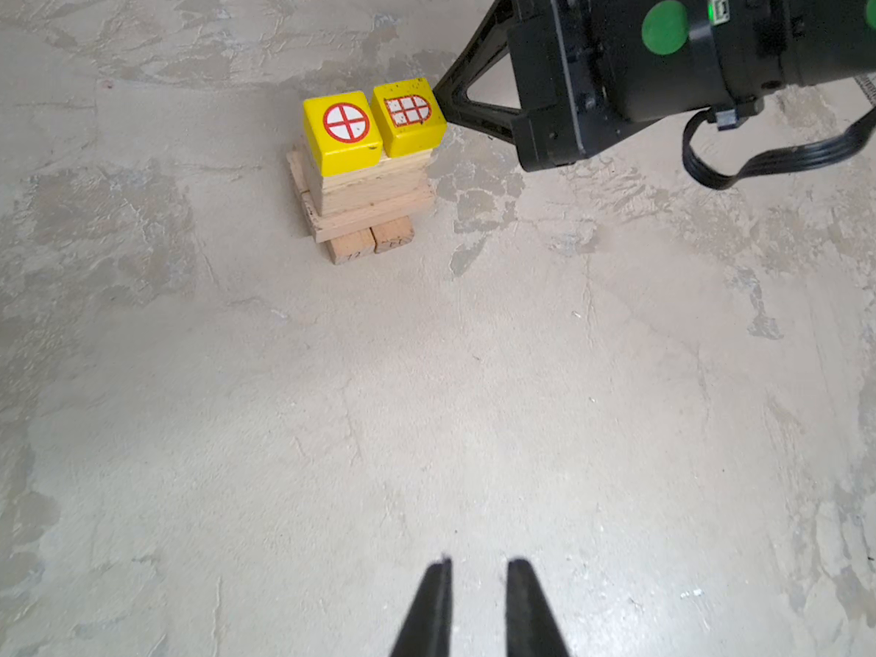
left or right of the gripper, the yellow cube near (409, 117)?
Left.
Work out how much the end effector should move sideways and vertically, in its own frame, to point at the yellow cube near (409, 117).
Left by 1.3 inches, then up by 1.4 inches.
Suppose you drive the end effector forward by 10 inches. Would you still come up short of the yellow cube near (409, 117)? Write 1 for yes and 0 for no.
0
